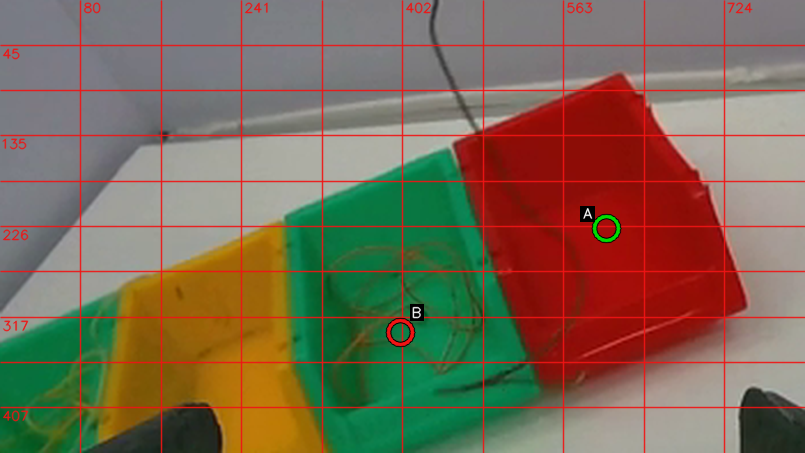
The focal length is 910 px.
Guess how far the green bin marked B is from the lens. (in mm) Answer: 592
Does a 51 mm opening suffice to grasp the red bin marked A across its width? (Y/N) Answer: N.
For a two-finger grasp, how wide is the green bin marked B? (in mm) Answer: 119
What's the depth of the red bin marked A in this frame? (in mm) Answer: 592
